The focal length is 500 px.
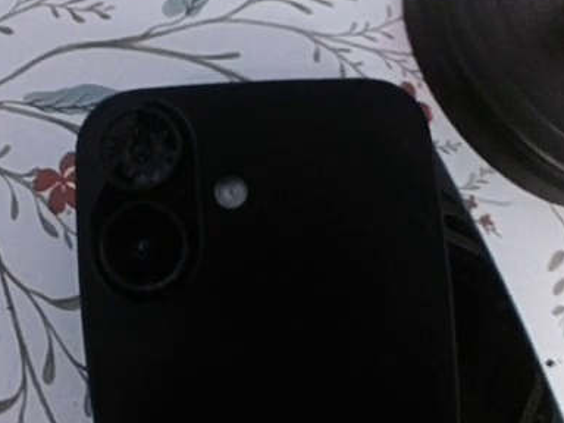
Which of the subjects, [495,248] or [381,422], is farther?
[495,248]

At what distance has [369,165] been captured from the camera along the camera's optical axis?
0.104m

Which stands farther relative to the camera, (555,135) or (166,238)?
(555,135)

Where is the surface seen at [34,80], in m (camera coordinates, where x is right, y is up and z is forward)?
(-0.065, 0.035, 0.118)

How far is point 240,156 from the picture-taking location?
10.2 centimetres

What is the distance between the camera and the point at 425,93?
0.438 ft

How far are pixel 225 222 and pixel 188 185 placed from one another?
0.035 feet

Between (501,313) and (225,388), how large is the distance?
0.225 feet

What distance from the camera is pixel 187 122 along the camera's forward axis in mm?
102

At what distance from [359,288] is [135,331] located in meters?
0.045

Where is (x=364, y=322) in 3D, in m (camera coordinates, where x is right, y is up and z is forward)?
(0.017, -0.022, 0.097)

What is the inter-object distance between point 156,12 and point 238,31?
0.077 ft

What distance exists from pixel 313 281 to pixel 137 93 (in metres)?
0.053

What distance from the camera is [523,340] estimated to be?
0.369 feet

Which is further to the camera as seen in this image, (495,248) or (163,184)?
(495,248)

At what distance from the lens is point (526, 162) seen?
4.90 inches

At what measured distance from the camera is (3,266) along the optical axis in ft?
0.356

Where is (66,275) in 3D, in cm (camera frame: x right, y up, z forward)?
(-5.1, -1.5, 11.1)

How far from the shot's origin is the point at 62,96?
0.389 ft

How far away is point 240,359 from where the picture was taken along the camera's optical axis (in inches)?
3.68

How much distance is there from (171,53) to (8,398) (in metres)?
0.096
